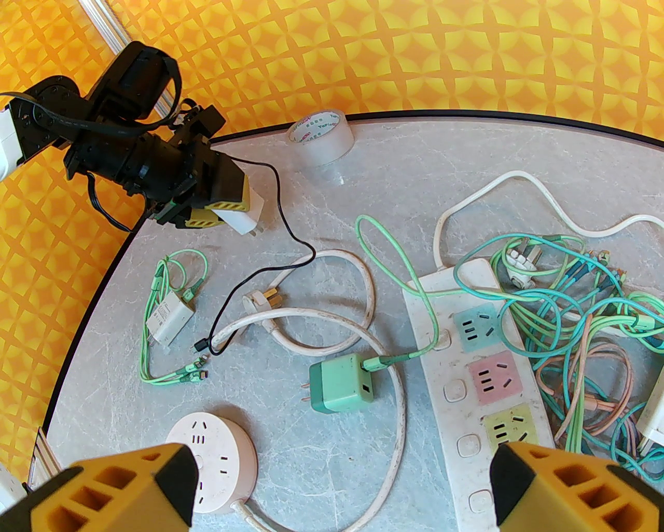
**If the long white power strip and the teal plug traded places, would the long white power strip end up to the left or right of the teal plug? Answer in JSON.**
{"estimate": "left"}

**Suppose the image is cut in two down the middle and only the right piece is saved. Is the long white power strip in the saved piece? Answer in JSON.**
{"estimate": "yes"}

